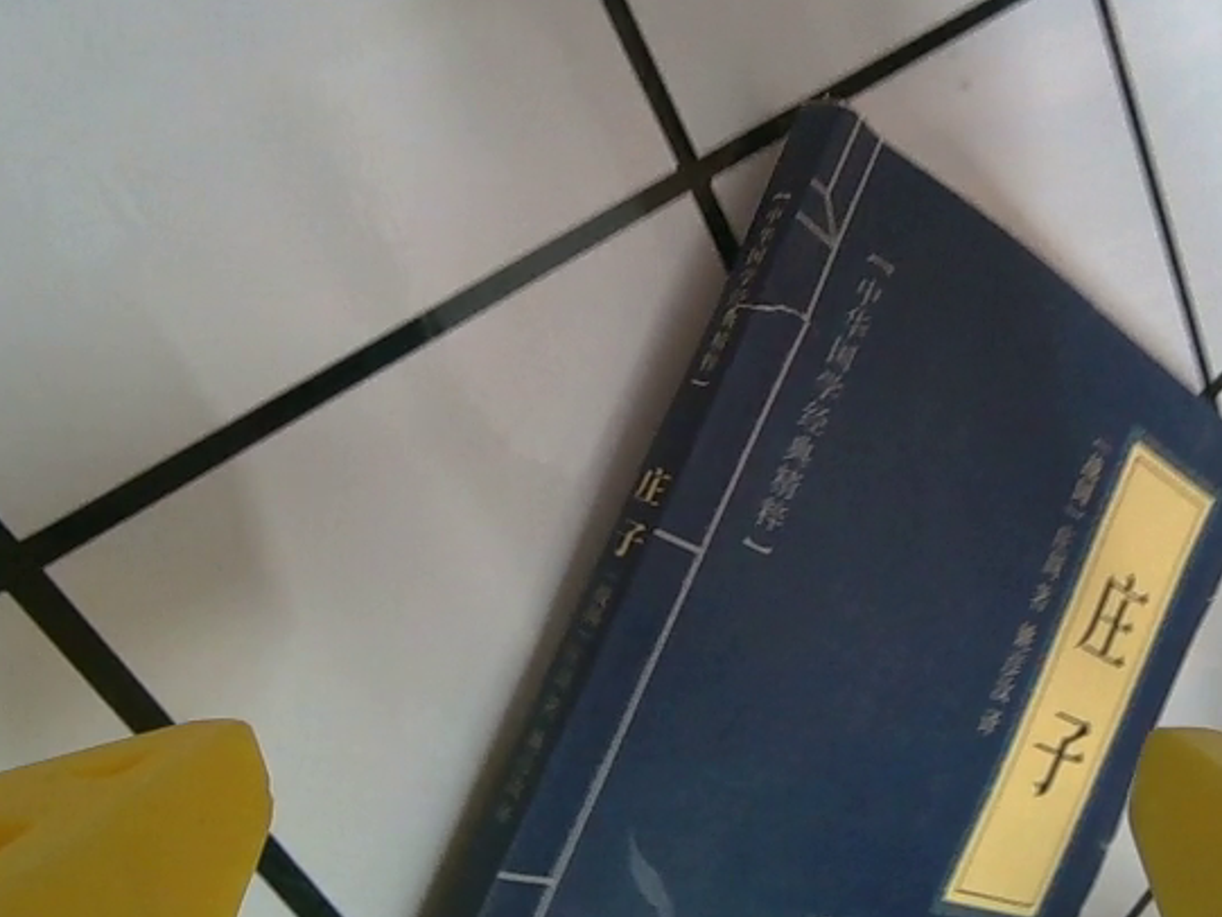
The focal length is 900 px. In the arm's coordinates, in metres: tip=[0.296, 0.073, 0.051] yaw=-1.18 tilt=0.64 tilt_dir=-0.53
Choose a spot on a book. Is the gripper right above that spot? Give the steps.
Book: pixel (931, 525)
Going straight down, the gripper lands at: (577, 673)
Gap right in the picture ≈ 0.059 m
Gap up in the picture ≈ 0.016 m
Picture right, in the arm's axes = (cos(yaw), sin(yaw)) = (cos(-1.18), sin(-1.18)) = (0.381, -0.925)
Picture up, in the arm's axes = (-sin(yaw), cos(yaw)) = (0.925, 0.381)
Move = gap right × picture right + gap up × picture up = 0.059 × (0.381, -0.925) + 0.016 × (0.925, 0.381) = (0.037, -0.048) m
Target = tip + move = (0.296, 0.073) + (0.037, -0.048) = (0.333, 0.025) m
Length of the move = √(0.037² + (-0.048)²) = 0.061 m
Lined up (within 0.02 m)? 0.061 ≥ 0.02, so no
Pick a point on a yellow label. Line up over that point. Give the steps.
Yellow label: pixel (1148, 536)
Going straight down, the gripper lands at: (577, 673)
Gap right in the picture ≈ 0.118 m
Gap up in the picture ≈ 0.008 m
Picture right, in the arm's axes = (cos(yaw), sin(yaw)) = (cos(-1.18), sin(-1.18)) = (0.381, -0.925)
Picture up, in the arm's axes = (-sin(yaw), cos(yaw)) = (0.925, 0.381)
Move = gap right × picture right + gap up × picture up = 0.118 × (0.381, -0.925) + 0.008 × (0.925, 0.381) = (0.052, -0.106) m
Target = tip + move = (0.296, 0.073) + (0.052, -0.106) = (0.348, -0.033) m
Length of the move = √(0.052² + (-0.106)²) = 0.118 m
Lined up before moving (within 0.02 m)? 0.118 ≥ 0.02, so no
